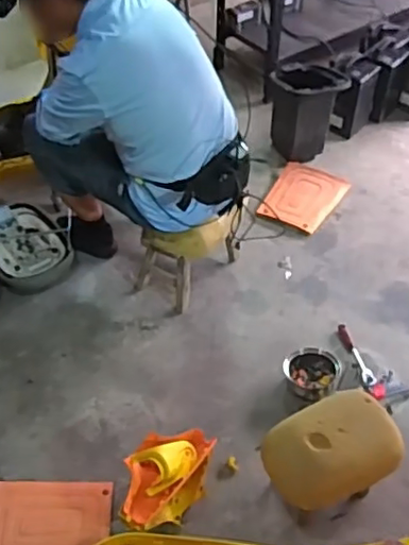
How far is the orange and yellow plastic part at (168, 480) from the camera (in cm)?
162.3
